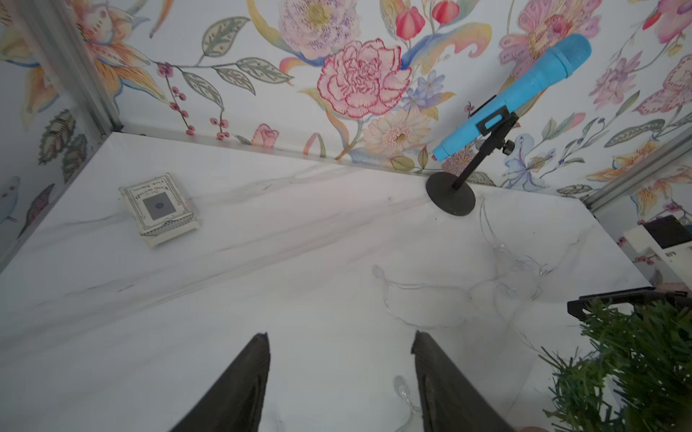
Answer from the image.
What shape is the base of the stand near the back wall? Round, like a disc
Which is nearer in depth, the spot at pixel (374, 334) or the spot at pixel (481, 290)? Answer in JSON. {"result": "spot at pixel (374, 334)"}
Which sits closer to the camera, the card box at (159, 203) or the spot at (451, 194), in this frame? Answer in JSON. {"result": "card box"}
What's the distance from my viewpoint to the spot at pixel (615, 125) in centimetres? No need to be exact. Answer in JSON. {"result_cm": 52}
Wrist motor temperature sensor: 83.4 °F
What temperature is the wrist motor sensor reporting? The wrist motor sensor reads 83.4 °F.
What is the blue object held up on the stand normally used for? Picking up and amplifying a voice
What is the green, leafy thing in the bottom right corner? A plant, real or artificial
